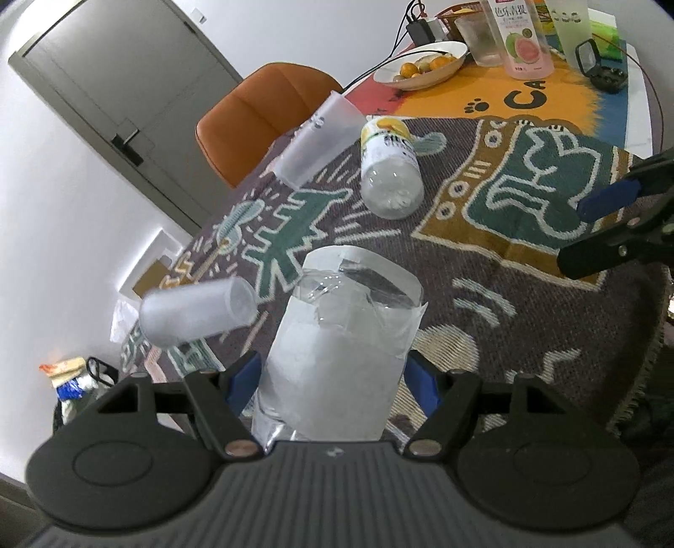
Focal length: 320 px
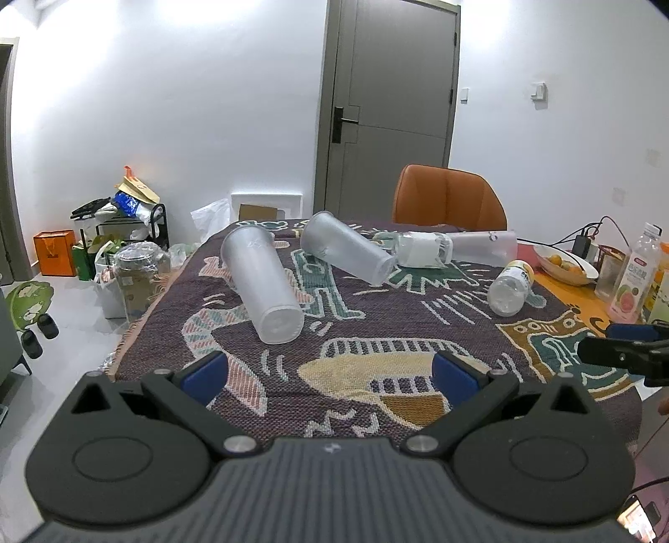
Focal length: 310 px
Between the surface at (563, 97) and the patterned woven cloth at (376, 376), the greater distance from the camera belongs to the surface at (563, 97).
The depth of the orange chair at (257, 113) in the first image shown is 818 millimetres.
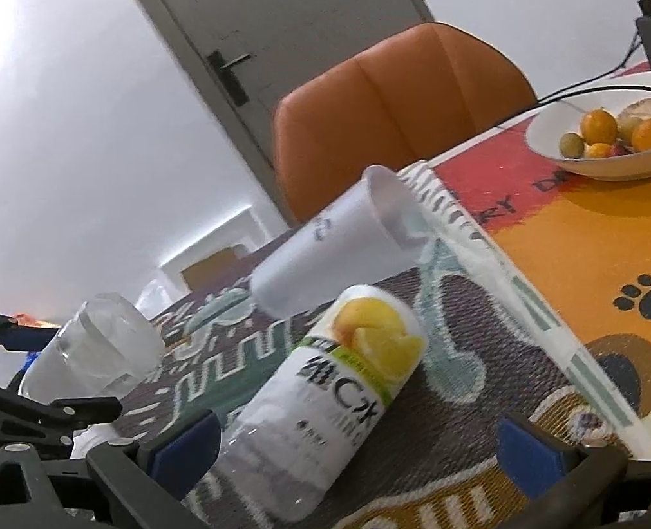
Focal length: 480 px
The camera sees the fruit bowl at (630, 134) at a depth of 338 millimetres.
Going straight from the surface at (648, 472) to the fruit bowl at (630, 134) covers 365 millimetres.
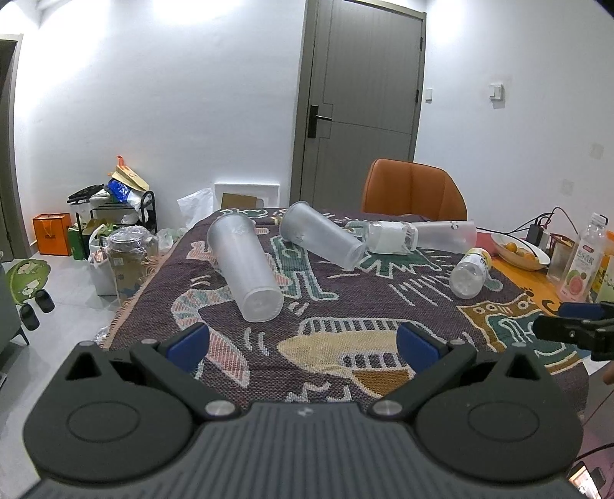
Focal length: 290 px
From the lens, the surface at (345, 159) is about 1871 millimetres away.
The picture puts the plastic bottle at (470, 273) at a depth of 410 millimetres.
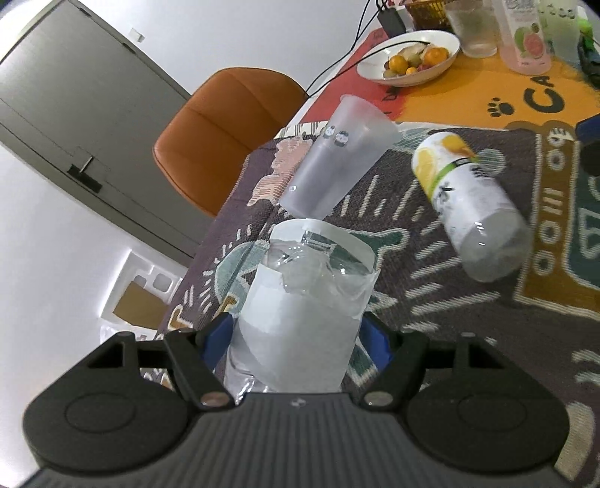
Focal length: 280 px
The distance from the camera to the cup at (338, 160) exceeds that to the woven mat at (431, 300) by 71 millimetres.
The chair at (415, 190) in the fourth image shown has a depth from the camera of 1061 millimetres.
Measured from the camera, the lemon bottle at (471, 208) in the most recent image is 167 millimetres away.
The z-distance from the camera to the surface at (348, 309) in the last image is 129 millimetres.
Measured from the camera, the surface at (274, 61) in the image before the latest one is 1530 millimetres away.
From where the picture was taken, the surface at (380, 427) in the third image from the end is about 257 millimetres away.
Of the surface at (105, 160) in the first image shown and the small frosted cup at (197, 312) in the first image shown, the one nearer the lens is the small frosted cup at (197, 312) in the first image shown.
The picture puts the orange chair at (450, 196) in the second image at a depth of 1051 millimetres.
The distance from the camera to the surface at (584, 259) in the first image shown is 110 millimetres.
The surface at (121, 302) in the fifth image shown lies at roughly 1349 millimetres from the camera.
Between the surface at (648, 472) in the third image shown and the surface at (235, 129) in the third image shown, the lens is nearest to the surface at (648, 472) in the third image shown.
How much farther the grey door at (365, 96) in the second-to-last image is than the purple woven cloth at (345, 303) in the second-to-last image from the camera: 1286 millimetres.
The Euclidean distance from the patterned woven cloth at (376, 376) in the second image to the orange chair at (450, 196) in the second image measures 927 millimetres.
